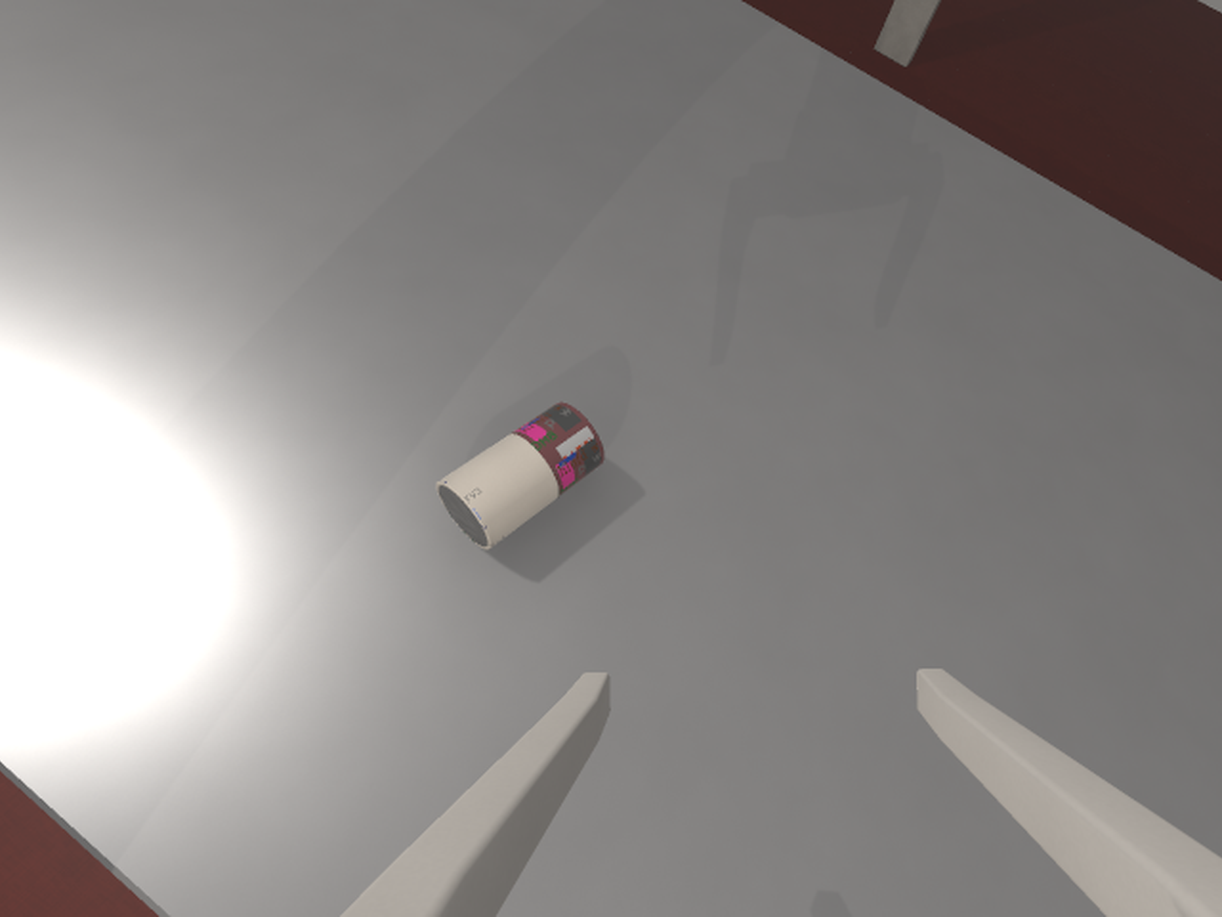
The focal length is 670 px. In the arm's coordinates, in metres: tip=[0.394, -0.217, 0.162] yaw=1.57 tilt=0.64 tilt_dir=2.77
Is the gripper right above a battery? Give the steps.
Battery: pixel (522, 474)
Spot straight below the gripper: (669, 759)
Offset right in the picture ≈ -0.066 m
Offset up in the picture ≈ 0.096 m
Picture right, in the arm's axes = (cos(yaw), sin(yaw)) = (cos(1.57), sin(1.57)) = (0.001, 1.000)
Picture up, in the arm's axes = (-sin(yaw), cos(yaw)) = (-1.000, 0.001)
Move = offset right × picture right + offset up × picture up = -0.066 × (0.001, 1.000) + 0.096 × (-1.000, 0.001) = (-0.096, -0.066) m
Goal = tip + move = (0.394, -0.217) + (-0.096, -0.066) = (0.298, -0.283) m
Length of the move = √((-0.096)² + (-0.066)²) = 0.116 m
Lined up (within 0.02 m)? 0.116 ≥ 0.02, so no
